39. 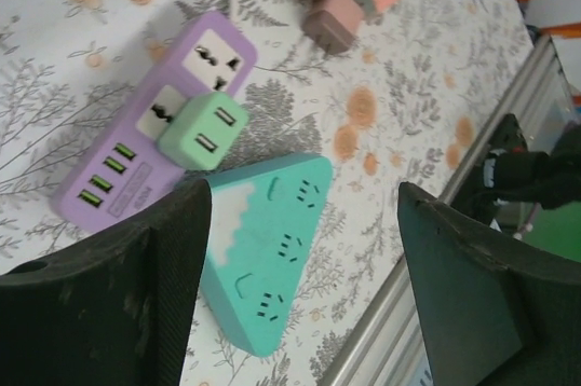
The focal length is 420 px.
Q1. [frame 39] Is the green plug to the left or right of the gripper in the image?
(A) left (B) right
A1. A

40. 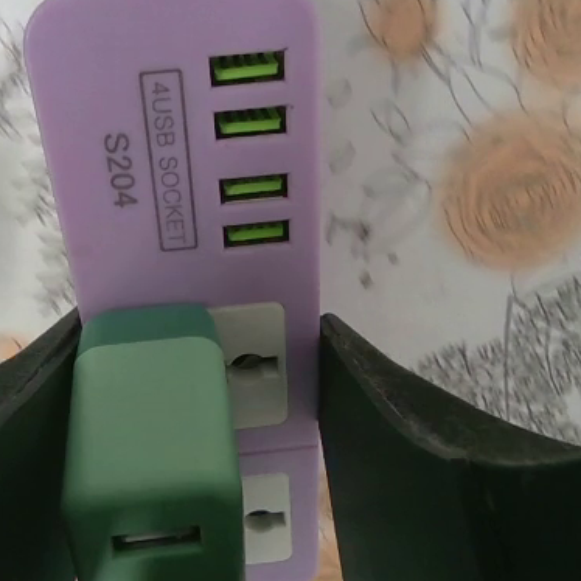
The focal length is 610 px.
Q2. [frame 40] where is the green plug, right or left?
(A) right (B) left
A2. B

